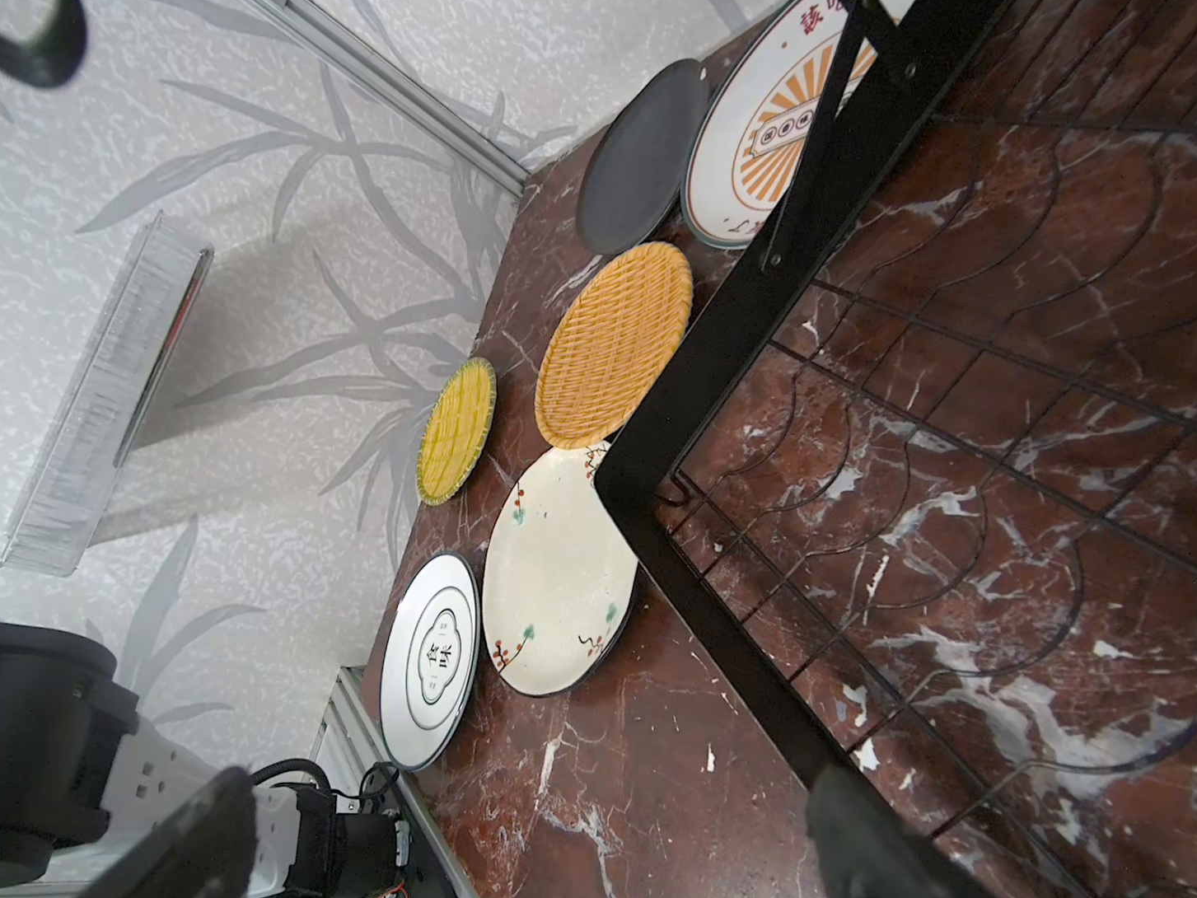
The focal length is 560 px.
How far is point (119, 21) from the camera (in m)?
0.612
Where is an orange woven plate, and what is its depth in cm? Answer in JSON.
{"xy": [620, 332], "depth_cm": 48.5}
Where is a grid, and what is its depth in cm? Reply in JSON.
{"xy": [1158, 74], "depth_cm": 23.6}
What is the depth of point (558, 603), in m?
0.446
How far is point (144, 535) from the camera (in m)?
0.676
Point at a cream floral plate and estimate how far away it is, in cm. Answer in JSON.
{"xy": [559, 558], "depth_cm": 46.1}
